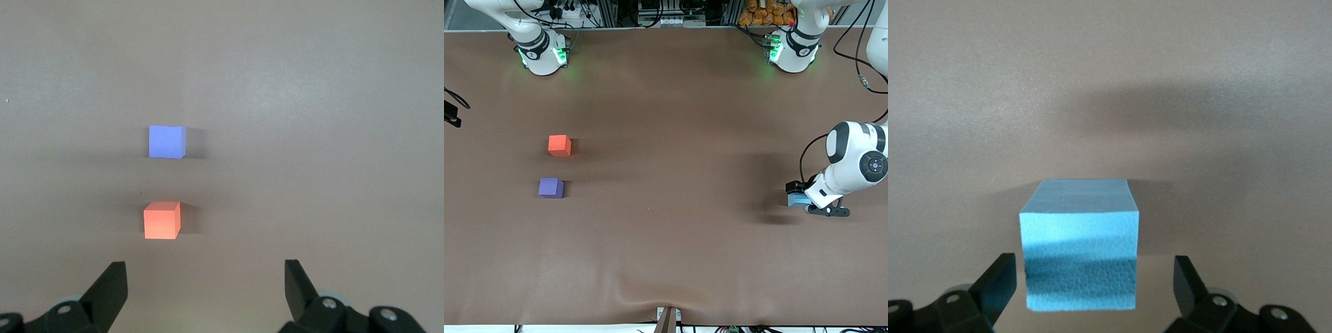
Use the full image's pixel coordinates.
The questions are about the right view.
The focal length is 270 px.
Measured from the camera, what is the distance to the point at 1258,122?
18.7 centimetres

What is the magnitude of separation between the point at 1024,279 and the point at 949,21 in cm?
18.1

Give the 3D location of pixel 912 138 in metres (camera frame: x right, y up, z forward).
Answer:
(-0.132, 0.020, 0.175)

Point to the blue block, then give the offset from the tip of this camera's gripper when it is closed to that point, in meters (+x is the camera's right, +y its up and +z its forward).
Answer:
(1079, 243), offset (-0.006, 0.026, -0.030)

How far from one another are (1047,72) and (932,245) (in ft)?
0.48

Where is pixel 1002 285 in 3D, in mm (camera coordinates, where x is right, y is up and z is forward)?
(-55, -58, 133)

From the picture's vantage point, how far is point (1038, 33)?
0.17 m

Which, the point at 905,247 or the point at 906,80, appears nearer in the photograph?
the point at 906,80

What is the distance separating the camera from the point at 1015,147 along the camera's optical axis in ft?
0.59

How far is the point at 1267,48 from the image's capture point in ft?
0.58

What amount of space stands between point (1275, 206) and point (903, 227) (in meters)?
0.27

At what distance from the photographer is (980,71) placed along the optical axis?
16.9 centimetres

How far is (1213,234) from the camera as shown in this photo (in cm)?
20.3

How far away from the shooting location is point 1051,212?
13.1 centimetres

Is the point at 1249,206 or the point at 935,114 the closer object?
the point at 935,114

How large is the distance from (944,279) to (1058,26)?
0.20m

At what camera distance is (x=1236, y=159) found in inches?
7.55
